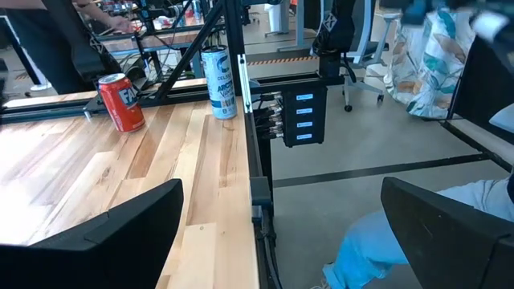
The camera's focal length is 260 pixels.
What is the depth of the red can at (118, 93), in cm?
55.0
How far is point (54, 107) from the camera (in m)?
0.731
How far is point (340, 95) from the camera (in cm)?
272.4
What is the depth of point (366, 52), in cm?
229.8
